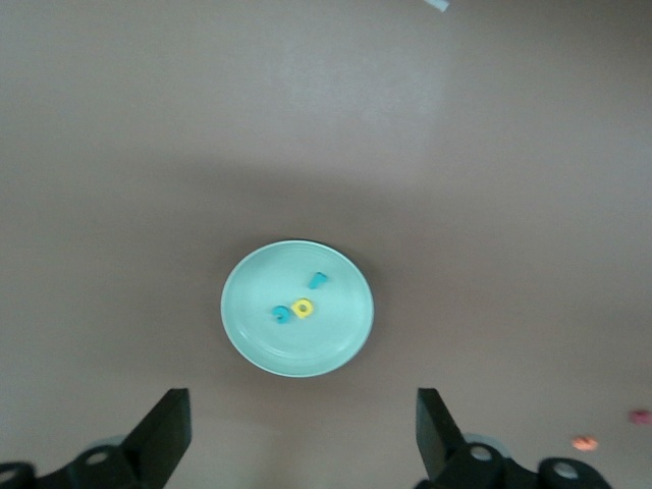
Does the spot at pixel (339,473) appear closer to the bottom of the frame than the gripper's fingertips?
Yes.
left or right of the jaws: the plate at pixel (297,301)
Left.
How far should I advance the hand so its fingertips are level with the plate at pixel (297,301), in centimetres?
36.8 centimetres.
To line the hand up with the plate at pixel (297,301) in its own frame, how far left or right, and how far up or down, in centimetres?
Left: 3.3 centimetres, then down: 4.1 centimetres.
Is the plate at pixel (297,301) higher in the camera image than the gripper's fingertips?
Yes.
